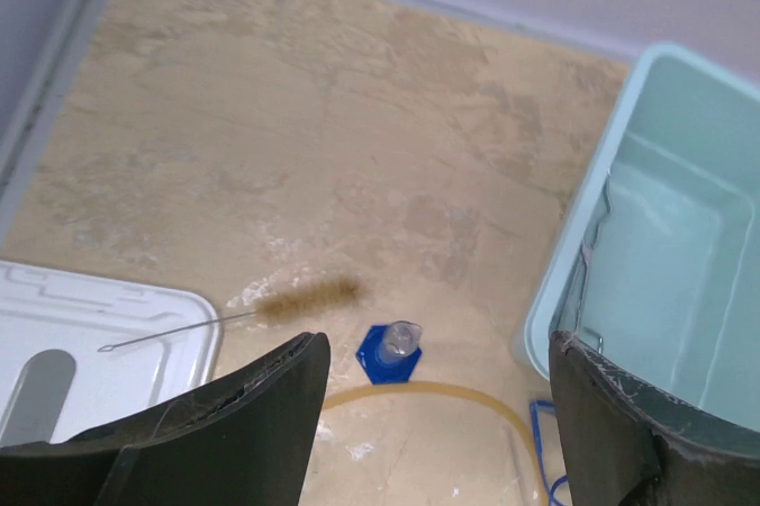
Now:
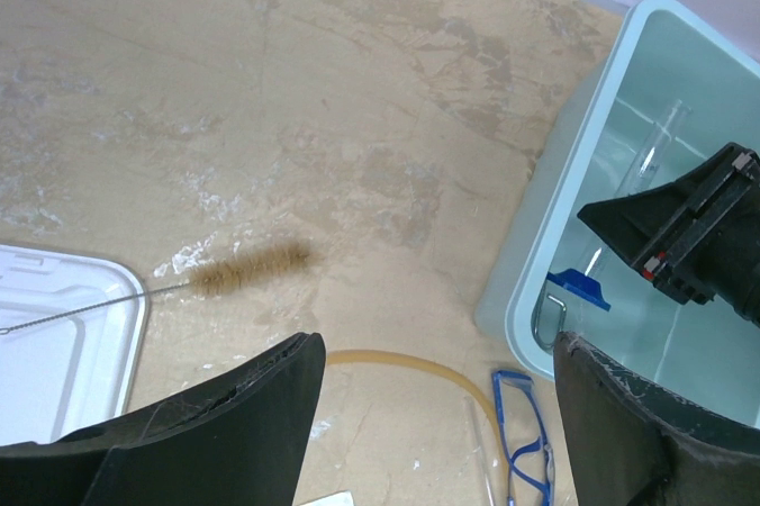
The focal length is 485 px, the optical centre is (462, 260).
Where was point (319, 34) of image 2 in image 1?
[370, 102]
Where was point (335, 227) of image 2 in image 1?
[381, 265]
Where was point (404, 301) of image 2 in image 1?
[443, 332]
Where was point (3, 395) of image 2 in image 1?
[105, 403]
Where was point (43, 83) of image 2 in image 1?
[155, 154]
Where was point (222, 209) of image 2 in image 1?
[285, 250]
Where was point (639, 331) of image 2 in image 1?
[682, 361]
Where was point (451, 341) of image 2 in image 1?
[488, 371]
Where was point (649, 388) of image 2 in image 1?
on the gripper
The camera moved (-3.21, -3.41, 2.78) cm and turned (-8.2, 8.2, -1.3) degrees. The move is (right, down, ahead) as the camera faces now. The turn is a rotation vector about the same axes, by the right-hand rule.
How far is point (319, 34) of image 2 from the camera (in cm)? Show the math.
Match in image 1: (370, 102)
Lens distortion: small
Without the rotation = (370, 102) rotated by (8.2, -8.2, 1.3) degrees = (292, 9)
Parallax in x = 292 − 319 = -27 px
Pixels from centre = 292 − 462 = -170 px
Depth = (focal length × move right − pixels from centre × move ahead) / parallax = (485 × (-3.21) − (-170) × 2.78) / (-27) = (-1556.85 − (-472.6)) / (-27) = -1084.25 / (-27) = 40.2 cm
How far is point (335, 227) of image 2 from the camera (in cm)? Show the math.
Match in image 1: (381, 265)
Lens distortion: small
Without the rotation = (381, 265) rotated by (8.2, -8.2, 1.3) degrees = (307, 191)
Parallax in y = 191 − 227 = -36 px
Pixels from centre = 191 − 260 = -69 px
Depth = (focal length × move down − pixels from centre × move ahead) / parallax = (485 × (-3.41) − (-69) × 2.78) / (-36) = (-1653.85 − (-191.82)) / (-36) = -1462.03 / (-36) = 40.6 cm
